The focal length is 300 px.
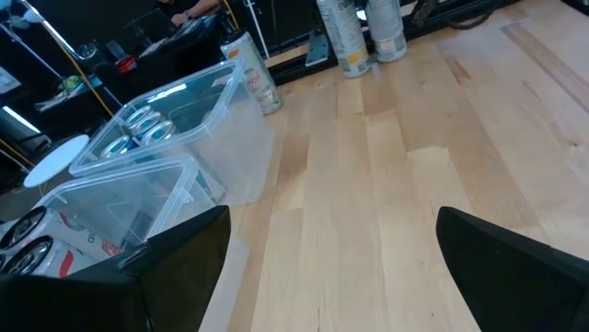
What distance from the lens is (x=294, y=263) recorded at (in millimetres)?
338

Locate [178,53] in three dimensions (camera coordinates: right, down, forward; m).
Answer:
(-0.862, -0.844, 2.144)

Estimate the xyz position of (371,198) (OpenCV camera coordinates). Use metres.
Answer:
(0.089, 0.034, 0.357)

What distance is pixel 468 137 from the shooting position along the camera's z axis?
0.36 meters

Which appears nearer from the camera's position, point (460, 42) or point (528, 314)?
point (528, 314)

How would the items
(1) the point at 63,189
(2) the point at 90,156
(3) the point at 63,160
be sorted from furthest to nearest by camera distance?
1. (3) the point at 63,160
2. (2) the point at 90,156
3. (1) the point at 63,189

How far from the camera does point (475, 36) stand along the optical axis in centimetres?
50.1

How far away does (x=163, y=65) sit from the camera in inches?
86.15

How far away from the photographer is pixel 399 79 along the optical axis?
50.2 cm

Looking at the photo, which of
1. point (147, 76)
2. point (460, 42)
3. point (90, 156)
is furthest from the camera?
point (147, 76)

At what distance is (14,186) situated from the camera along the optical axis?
3.49 m

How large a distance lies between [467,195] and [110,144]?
0.50 m

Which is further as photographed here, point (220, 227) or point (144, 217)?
point (144, 217)

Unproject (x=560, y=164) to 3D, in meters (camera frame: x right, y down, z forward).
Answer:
(0.262, -0.005, 0.294)

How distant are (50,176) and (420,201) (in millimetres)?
2086

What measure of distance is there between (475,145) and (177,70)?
228.8 cm

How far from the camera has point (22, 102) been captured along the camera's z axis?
3.62 m

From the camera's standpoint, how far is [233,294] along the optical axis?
339 millimetres

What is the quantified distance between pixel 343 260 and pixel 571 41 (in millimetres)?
433

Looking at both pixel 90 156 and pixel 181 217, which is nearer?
pixel 181 217

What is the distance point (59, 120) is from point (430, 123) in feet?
11.06

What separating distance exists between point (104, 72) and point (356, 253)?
244.8cm

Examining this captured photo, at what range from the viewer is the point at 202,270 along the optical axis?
0.280 feet
